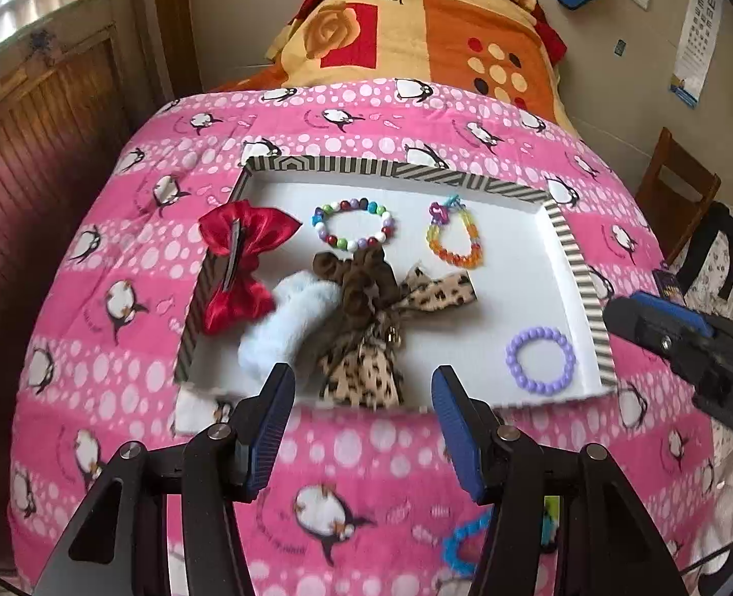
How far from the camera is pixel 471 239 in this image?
287mm

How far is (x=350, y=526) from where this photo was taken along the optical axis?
0.163 metres

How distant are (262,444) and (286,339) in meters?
0.102

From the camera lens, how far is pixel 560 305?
267mm

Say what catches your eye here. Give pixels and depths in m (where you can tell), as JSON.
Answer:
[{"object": "white fluffy scrunchie", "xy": [289, 327], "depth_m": 0.182}, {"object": "rainbow chain bracelet", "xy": [456, 235]}, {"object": "wooden chair", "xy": [683, 178]}, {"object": "red bow clip", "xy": [243, 265], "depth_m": 0.201}, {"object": "purple bead bracelet", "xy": [540, 360]}, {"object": "blue chain bracelet", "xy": [461, 547]}]

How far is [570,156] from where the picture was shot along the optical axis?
380 millimetres

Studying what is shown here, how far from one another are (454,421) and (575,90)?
0.878m

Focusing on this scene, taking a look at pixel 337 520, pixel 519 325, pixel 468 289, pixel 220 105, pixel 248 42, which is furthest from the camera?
pixel 248 42

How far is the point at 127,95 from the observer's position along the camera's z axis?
379 mm

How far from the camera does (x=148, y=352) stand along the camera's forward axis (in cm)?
20.4

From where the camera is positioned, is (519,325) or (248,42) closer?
(519,325)

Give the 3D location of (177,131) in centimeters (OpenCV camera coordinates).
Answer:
(-25.6, -22.7, 32.8)

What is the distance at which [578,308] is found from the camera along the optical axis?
25.1 cm

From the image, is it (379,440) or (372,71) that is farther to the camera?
(372,71)

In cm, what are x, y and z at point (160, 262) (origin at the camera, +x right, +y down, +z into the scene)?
(-18.9, -3.3, 24.5)

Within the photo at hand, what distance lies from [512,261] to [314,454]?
0.802 feet

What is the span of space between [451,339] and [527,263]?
0.127 metres

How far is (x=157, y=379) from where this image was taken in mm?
195
